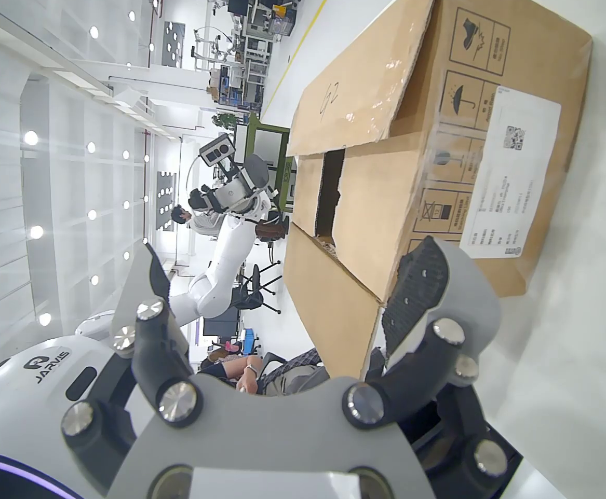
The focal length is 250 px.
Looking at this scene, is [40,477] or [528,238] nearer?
[528,238]

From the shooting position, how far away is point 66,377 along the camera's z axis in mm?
354

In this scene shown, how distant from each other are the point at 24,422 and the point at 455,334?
20.34 inches

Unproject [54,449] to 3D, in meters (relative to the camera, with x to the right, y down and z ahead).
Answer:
(-0.336, 0.278, 0.290)

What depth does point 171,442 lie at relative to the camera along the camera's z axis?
0.172ft

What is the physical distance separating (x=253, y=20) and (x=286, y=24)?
2.240 ft

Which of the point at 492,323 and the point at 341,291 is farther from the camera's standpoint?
the point at 341,291

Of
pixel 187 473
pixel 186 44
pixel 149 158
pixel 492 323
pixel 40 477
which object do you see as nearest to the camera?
pixel 187 473

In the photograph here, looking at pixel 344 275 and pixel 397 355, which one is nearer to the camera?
pixel 397 355

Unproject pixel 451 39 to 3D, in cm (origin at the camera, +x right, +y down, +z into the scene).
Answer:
(9.5, -13.3, 14.5)

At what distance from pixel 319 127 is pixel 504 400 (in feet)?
1.162

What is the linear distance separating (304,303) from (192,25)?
7620mm

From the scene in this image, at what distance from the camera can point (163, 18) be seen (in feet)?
16.199

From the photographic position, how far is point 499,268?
22.8 centimetres

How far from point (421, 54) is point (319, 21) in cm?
355.6

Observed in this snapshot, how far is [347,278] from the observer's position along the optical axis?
24.9 cm

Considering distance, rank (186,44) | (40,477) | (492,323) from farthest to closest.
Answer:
(186,44) > (40,477) > (492,323)

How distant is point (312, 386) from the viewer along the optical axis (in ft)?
2.938

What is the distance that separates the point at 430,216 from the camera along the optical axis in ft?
0.618

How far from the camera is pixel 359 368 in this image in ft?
0.709

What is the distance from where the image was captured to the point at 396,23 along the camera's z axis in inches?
6.71

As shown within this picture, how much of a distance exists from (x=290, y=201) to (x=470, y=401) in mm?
2207

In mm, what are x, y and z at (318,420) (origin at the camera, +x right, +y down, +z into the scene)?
(3, 40, 58)
